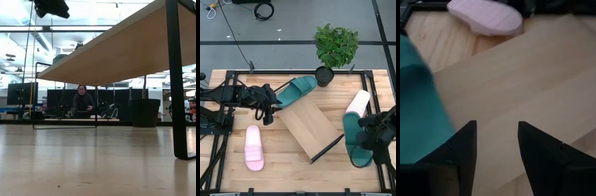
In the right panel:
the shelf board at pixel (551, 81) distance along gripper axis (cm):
16
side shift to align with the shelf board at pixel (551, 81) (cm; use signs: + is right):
10
